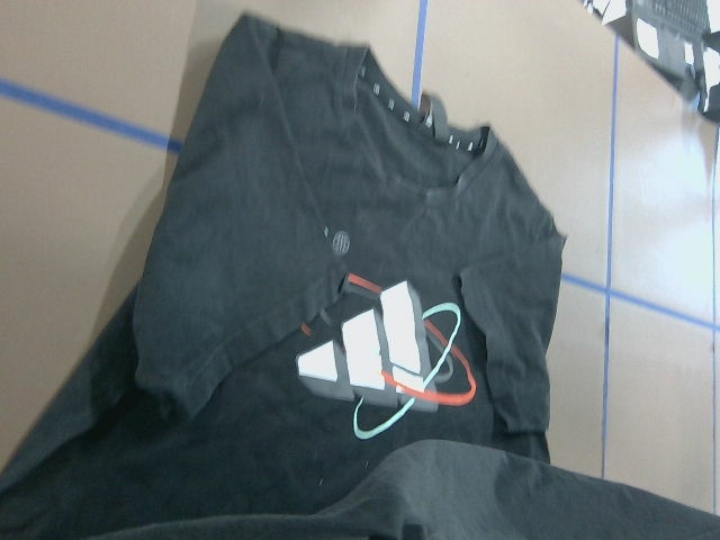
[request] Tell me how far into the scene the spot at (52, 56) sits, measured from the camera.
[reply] The camera is 32.8 cm from the spot at (52, 56).
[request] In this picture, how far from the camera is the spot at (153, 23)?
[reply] About 37.1 cm from the camera.
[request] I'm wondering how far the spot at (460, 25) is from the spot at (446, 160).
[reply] Close to 15.9 cm.
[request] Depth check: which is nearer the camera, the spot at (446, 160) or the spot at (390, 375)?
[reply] The closer one is the spot at (390, 375).
